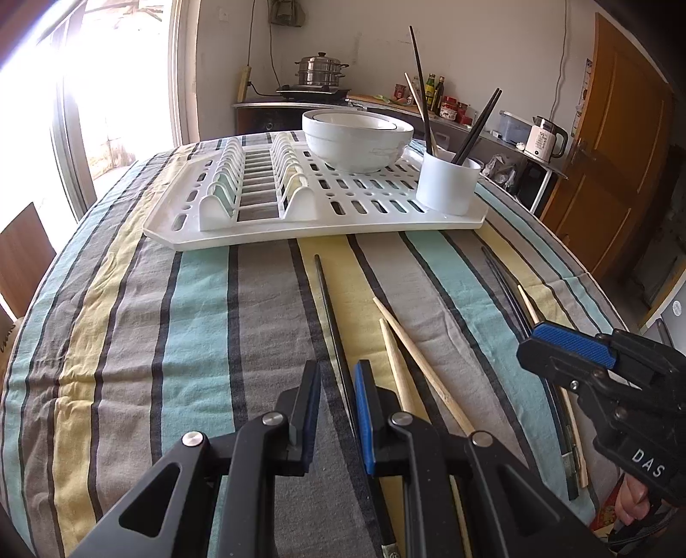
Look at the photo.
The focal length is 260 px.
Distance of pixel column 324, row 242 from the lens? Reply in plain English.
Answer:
The distance between the lens and pixel column 324, row 242 is 224 mm.
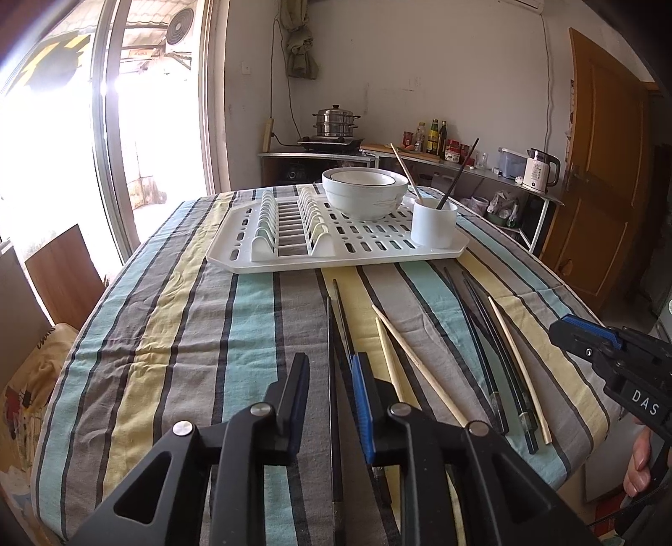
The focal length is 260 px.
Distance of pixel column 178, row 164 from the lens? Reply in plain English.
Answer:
The distance between the lens and pixel column 178, row 164 is 1548 mm.
